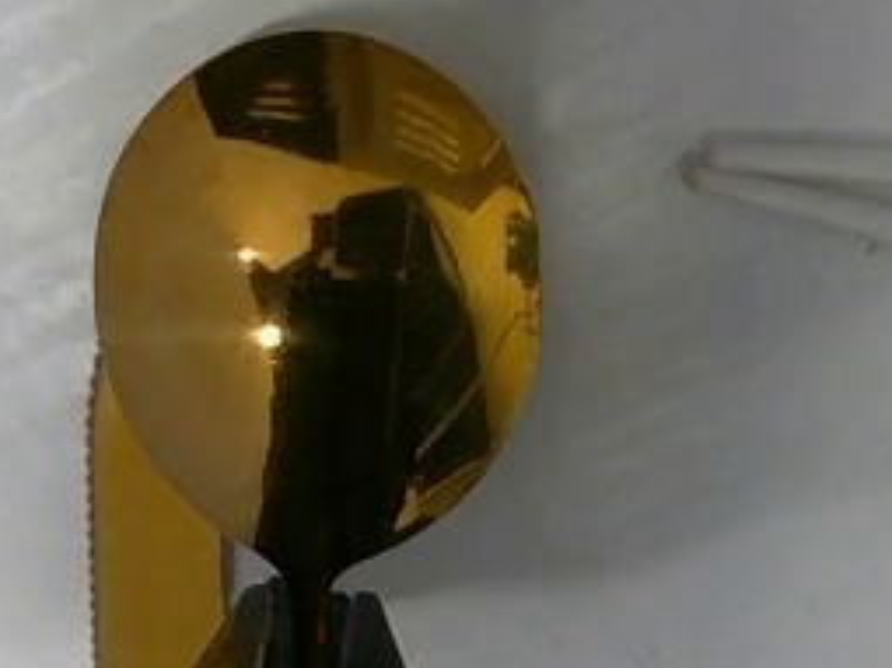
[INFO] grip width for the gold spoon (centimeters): 4.3
